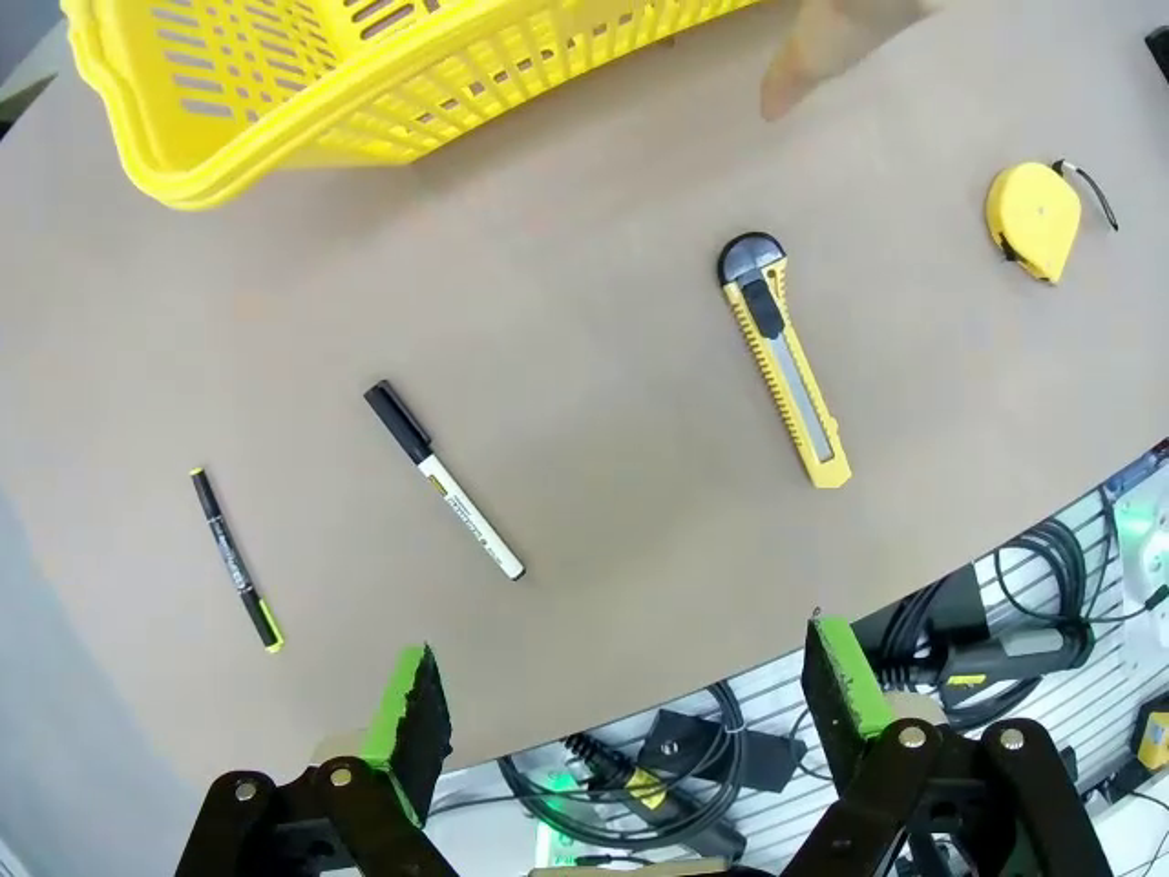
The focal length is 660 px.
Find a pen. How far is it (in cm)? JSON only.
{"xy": [384, 401], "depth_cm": 35.5}
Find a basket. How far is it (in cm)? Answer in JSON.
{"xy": [221, 92], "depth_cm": 20.1}
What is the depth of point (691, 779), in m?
0.557
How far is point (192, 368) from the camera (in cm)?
36.9
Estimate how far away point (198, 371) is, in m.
0.369
